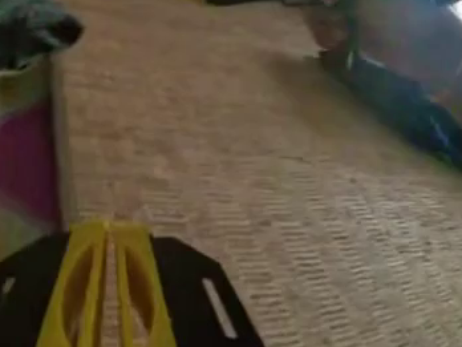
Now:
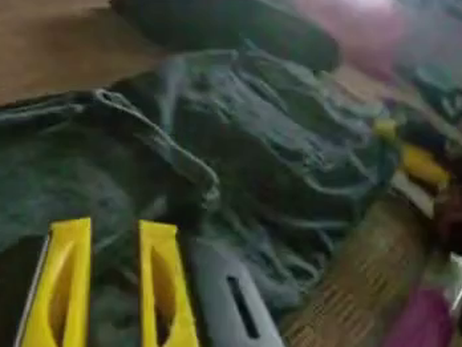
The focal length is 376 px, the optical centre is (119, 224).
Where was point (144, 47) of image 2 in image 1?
[353, 109]
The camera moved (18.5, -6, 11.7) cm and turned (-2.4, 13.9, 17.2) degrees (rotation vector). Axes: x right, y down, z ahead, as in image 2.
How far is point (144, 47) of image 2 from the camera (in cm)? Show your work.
In image 1: (353, 109)
Lens distortion: too large to triangulate
Estimated depth ≈ 67.5 cm
